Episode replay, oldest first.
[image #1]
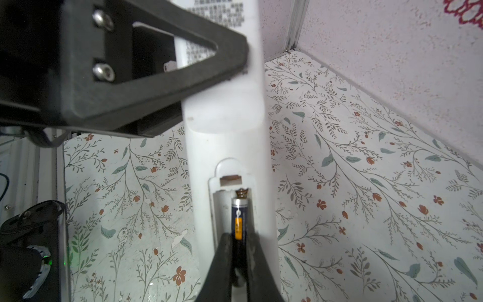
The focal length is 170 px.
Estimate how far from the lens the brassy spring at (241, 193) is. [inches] Around 3.6 inches
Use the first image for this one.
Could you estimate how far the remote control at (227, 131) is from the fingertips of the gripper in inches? Around 2.3 inches
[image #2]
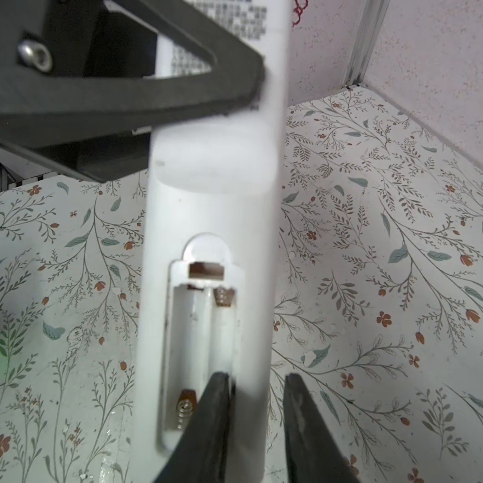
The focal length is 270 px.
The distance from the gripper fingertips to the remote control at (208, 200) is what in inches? Around 2.5 inches
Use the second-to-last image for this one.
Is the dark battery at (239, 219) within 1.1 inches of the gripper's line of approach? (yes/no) Yes
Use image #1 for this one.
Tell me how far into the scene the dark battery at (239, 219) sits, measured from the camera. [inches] Around 3.5 inches
